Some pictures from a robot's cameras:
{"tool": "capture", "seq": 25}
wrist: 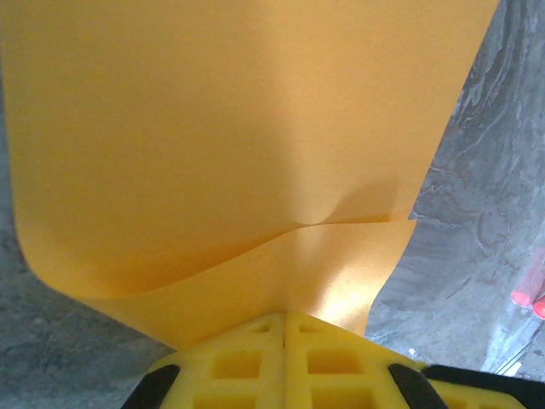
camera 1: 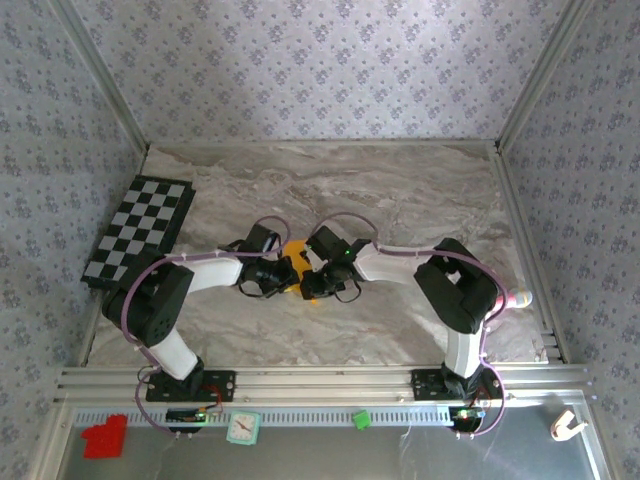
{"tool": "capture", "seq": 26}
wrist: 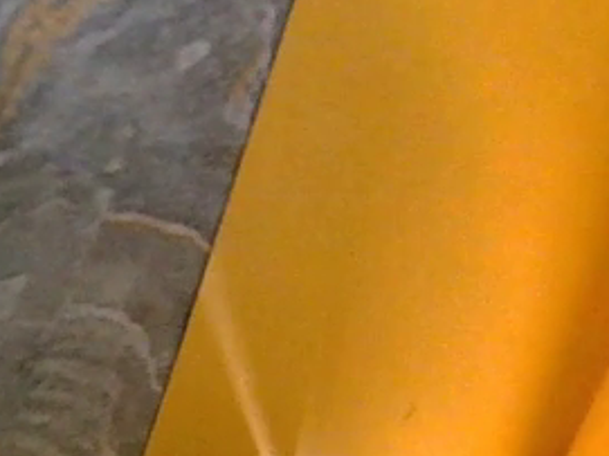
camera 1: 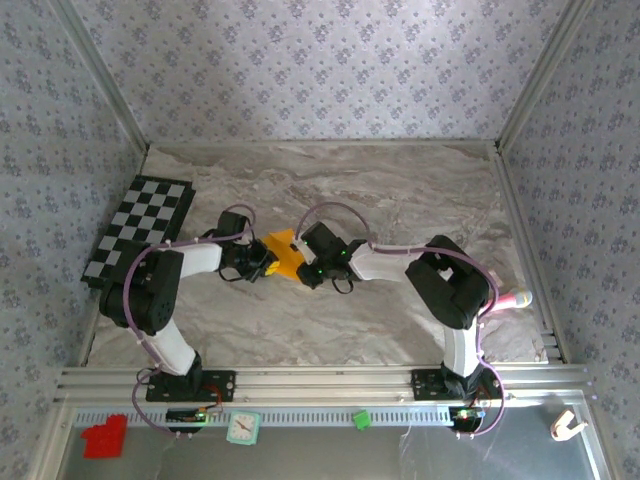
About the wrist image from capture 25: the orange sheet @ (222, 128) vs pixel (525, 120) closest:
The orange sheet @ (222, 128)
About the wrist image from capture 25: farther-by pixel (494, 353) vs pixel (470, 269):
18.8 centimetres
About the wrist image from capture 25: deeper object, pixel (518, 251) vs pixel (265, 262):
Pixel (518, 251)
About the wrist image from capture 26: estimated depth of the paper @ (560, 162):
8.3 centimetres
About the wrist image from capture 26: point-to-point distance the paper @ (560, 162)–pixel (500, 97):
1.4 centimetres
